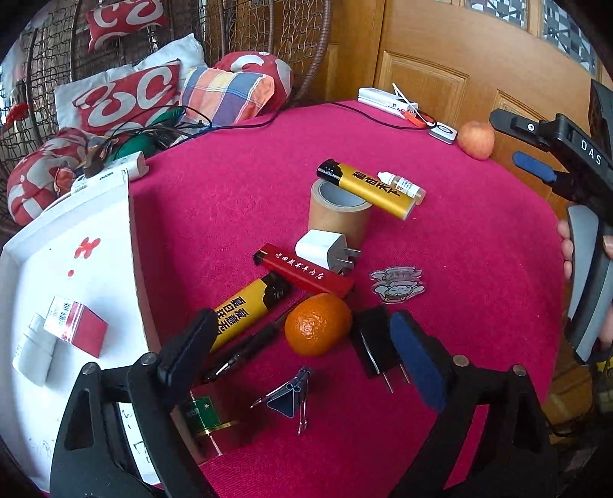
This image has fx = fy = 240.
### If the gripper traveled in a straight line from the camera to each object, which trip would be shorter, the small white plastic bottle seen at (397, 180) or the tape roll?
the tape roll

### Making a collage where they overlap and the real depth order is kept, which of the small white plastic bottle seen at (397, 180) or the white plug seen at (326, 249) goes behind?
the small white plastic bottle

